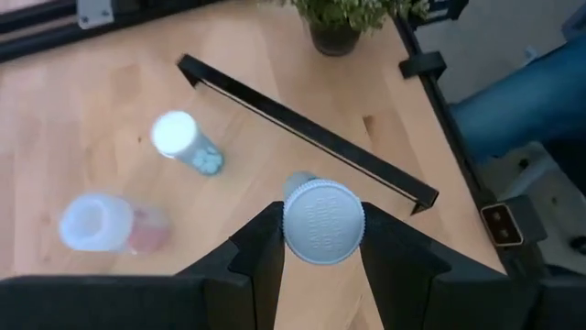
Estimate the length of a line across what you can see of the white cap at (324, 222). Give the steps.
Physical size ~ 2.9 cm
Edges: (324, 180), (324, 264)
Size in the image = 264 - 180 = 84 px
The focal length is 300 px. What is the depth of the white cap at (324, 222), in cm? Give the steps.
Distance = focal length * physical size / size in the image = 300 * 2.9 / 84 = 10.4 cm
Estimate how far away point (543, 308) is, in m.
0.035
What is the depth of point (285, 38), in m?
0.429
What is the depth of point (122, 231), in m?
0.169
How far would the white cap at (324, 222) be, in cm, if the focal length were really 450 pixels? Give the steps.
Distance = focal length * physical size / size in the image = 450 * 2.9 / 84 = 15.5 cm
